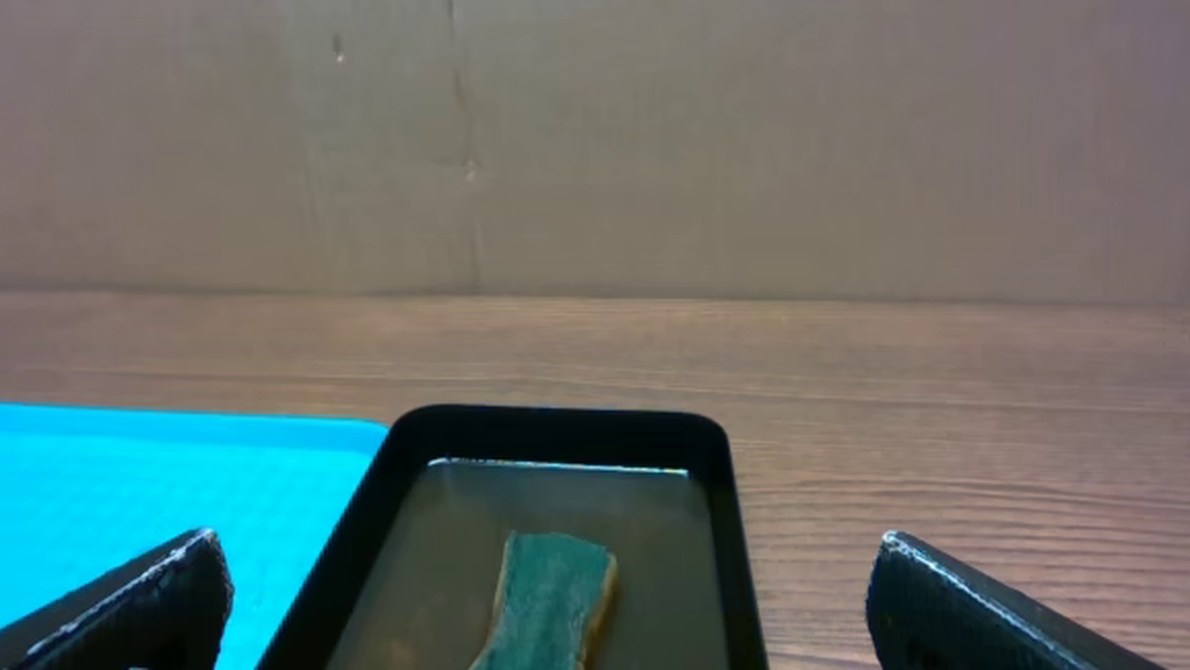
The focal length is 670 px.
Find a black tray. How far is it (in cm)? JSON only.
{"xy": [613, 477], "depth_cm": 38.9}
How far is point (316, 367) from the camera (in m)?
0.533
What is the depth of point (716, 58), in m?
0.536
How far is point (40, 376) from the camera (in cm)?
53.7
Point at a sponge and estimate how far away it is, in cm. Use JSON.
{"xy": [557, 572], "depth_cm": 28.6}
